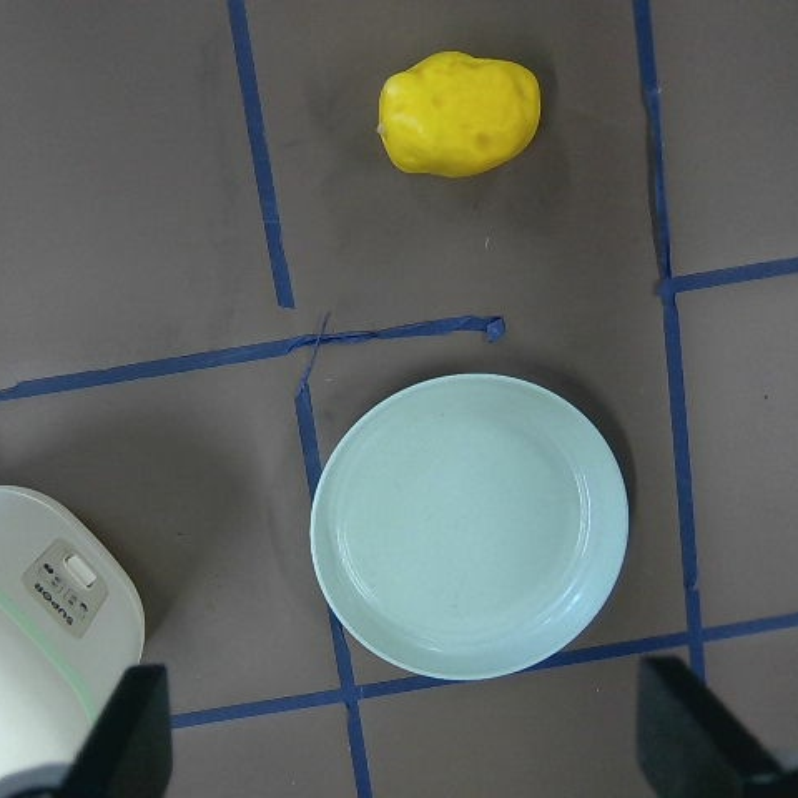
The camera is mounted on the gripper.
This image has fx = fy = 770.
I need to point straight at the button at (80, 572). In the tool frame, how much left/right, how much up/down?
Left 0.156 meters, down 0.067 meters

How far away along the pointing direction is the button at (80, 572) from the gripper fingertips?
Approx. 0.258 meters

